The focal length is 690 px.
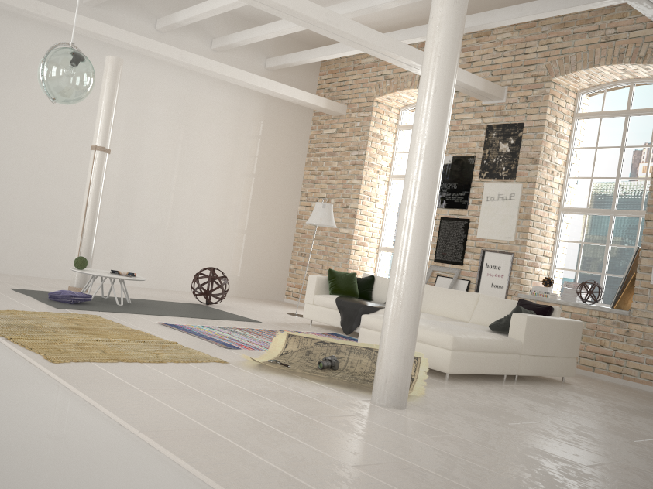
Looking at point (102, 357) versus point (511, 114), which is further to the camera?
point (511, 114)

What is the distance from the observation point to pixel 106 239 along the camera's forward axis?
10.5 metres

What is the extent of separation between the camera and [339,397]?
186 inches

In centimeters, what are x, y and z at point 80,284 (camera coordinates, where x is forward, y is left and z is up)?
(868, 319, -52)

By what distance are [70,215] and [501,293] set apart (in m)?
6.29

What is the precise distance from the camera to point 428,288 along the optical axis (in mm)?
8915

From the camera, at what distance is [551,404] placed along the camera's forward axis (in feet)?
19.7

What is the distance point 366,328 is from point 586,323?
3230 mm

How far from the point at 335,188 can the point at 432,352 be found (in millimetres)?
6321

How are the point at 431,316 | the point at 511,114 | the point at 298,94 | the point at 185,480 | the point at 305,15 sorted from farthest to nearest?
the point at 298,94 > the point at 511,114 > the point at 431,316 > the point at 305,15 > the point at 185,480

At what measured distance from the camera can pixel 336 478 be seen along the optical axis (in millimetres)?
2956

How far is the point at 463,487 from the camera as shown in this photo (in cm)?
316

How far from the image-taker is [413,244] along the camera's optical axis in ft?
15.3

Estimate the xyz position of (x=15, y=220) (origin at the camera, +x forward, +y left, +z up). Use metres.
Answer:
(9.50, 4.45, 0.35)

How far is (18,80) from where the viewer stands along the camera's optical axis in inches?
368

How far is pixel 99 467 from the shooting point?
261 centimetres

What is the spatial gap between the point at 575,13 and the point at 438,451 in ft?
24.5

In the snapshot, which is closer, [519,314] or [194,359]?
[194,359]

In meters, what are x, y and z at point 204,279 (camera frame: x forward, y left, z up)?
(11.73, 2.10, -0.61)

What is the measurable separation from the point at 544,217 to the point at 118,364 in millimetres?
6850

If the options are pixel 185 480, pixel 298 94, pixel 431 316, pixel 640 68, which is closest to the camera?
pixel 185 480

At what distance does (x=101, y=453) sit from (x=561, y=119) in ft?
27.8

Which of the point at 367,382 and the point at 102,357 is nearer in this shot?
the point at 102,357
